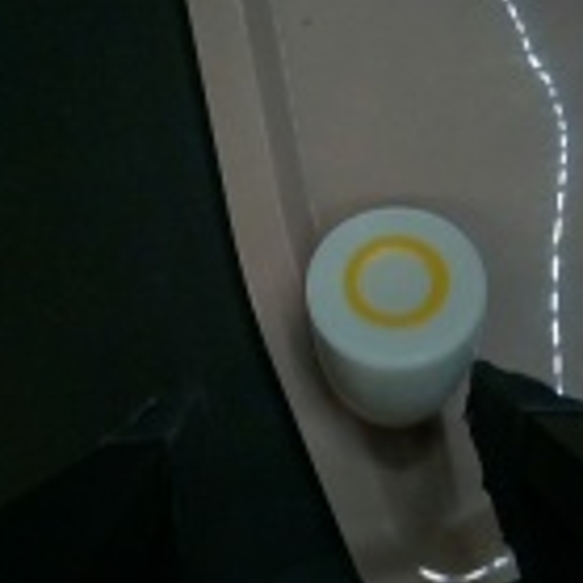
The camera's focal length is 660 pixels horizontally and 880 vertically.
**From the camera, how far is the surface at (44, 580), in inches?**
3.0

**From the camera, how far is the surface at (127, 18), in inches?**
7.7

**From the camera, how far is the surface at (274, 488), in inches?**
7.5

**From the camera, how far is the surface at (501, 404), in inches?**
5.0

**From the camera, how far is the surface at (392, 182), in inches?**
7.5

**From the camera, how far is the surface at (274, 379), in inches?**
7.5

